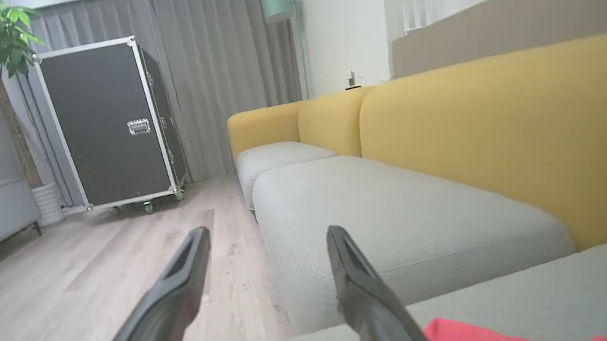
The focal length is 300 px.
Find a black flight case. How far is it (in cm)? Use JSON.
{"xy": [113, 126], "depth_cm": 221.7}
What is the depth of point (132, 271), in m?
1.49
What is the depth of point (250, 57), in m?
3.28
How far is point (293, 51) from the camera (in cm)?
335.5
